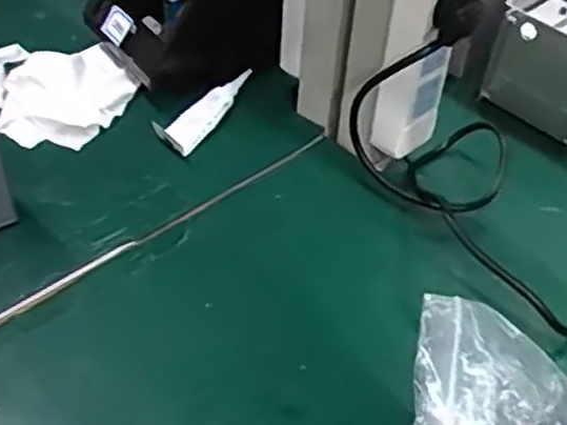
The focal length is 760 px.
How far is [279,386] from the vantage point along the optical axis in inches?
20.60

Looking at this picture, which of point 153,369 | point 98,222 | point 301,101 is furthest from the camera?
point 301,101

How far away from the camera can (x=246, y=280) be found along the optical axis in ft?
1.917

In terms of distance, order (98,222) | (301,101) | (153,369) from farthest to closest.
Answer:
(301,101) → (98,222) → (153,369)

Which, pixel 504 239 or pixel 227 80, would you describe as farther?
pixel 227 80

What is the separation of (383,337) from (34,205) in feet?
0.991

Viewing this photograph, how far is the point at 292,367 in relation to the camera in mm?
533

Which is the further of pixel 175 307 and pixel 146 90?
pixel 146 90

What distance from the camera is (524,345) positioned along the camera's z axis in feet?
1.350

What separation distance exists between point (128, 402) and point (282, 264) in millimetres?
168

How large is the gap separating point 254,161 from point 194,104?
8.4 cm

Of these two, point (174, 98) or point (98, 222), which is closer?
point (98, 222)

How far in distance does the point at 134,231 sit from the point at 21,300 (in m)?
0.103

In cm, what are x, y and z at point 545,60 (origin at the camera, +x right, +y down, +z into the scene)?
(24.5, -14.2, 71.5)

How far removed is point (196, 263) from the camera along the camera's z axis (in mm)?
596

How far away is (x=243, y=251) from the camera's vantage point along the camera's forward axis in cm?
61.0

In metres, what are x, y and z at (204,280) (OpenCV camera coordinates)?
(-0.061, 0.052, 0.582)

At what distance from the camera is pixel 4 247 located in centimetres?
58.4

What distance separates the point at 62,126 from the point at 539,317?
44.1cm

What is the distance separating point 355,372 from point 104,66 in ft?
1.354

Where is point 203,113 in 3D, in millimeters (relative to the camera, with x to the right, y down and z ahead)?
(-75, -93, 708)

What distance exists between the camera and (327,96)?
70.5 cm

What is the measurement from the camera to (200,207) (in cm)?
64.0
